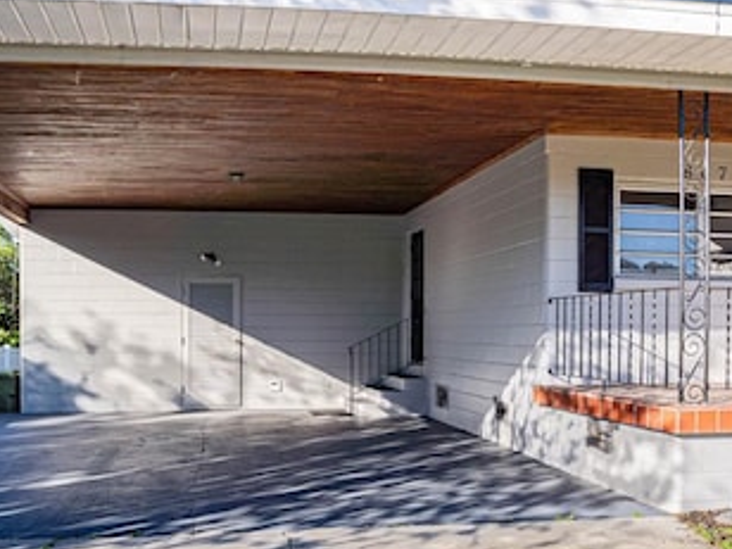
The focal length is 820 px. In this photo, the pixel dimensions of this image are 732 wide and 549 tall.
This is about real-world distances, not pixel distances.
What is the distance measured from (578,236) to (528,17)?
3141mm

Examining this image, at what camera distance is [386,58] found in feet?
15.3

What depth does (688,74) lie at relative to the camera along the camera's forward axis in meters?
5.12

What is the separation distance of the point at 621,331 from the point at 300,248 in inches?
229

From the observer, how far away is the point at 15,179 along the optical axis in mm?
8778

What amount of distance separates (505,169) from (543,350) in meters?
1.86

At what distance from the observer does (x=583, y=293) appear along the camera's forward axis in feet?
23.1

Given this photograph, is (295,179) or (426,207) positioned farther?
(426,207)

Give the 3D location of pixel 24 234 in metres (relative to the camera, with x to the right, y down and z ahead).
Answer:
(-4.91, -0.58, 11.32)

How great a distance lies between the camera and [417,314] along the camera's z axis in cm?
1168

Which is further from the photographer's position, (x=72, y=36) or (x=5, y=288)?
(x=5, y=288)

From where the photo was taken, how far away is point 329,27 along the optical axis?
4188mm

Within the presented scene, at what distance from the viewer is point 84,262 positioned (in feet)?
37.5

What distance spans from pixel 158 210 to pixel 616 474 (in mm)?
7703

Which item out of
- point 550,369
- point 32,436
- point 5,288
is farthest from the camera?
point 5,288

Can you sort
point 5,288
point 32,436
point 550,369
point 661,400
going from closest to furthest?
point 661,400
point 550,369
point 32,436
point 5,288

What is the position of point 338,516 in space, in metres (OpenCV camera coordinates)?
(-0.17, 1.44, 4.88)

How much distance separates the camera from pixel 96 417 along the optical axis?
10738 mm

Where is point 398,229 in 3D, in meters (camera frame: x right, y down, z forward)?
(0.45, -0.68, 12.23)

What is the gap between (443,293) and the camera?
10.00 m

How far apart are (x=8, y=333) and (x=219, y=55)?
18416mm

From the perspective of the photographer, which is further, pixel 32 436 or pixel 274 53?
pixel 32 436

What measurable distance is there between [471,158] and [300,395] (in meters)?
5.24
